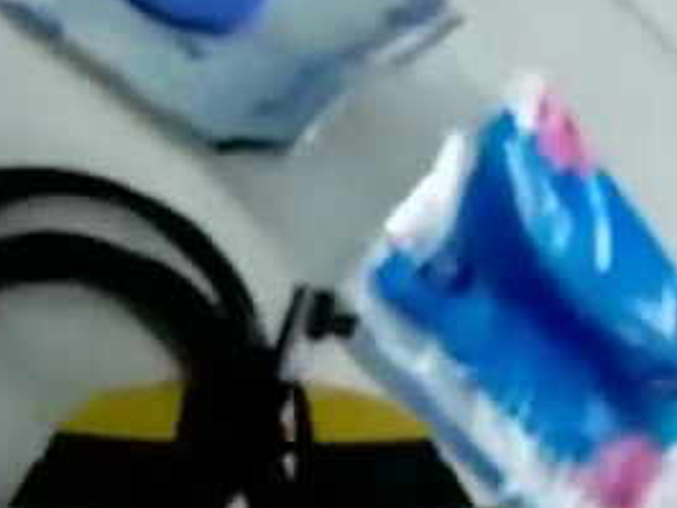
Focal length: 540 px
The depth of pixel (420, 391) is 13.9 cm.
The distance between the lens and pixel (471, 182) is 13.3 cm.
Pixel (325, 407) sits 10.1 cm from the camera.
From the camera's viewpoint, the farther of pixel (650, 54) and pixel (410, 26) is pixel (650, 54).
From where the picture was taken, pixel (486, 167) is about 13.0 cm away.
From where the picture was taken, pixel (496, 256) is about 13.9 cm away.
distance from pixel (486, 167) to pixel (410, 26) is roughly 6.1 cm
